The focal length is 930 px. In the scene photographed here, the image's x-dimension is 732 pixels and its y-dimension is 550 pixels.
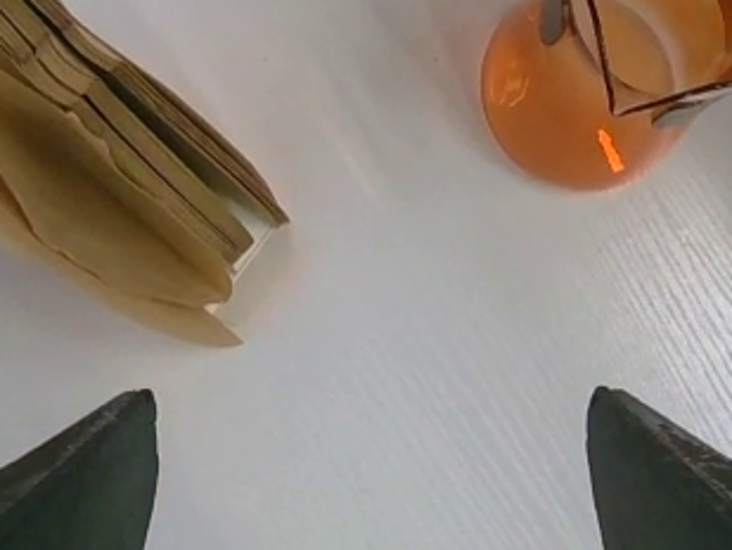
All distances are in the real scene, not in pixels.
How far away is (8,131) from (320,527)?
0.648 ft

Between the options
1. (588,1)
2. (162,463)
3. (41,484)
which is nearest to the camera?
(41,484)

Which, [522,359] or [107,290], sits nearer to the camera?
[107,290]

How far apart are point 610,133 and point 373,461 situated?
161 millimetres

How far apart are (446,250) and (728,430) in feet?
0.470

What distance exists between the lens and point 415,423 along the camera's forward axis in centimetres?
38.5

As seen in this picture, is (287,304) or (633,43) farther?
(287,304)

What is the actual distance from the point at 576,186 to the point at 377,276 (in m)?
0.093

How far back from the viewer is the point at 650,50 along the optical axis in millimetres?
307

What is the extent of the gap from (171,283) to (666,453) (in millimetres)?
250

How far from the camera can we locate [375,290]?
0.389 m

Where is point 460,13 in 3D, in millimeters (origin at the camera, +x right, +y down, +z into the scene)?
(41, -112, 400)

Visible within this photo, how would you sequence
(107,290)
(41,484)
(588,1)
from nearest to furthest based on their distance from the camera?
(41,484) → (588,1) → (107,290)

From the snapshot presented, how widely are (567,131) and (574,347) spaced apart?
3.61 inches

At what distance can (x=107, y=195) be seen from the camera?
1.027ft

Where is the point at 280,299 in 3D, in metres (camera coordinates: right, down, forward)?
(-0.035, 0.011, 0.386)

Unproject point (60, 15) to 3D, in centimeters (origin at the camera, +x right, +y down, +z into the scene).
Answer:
(-9.1, -7.8, 28.0)

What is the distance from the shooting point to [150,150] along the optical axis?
30.6 centimetres

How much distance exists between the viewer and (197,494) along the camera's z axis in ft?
1.241

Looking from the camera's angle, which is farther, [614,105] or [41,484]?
[614,105]

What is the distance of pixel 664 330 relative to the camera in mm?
393

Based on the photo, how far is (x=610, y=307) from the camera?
1.288 ft

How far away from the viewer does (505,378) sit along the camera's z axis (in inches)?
15.28
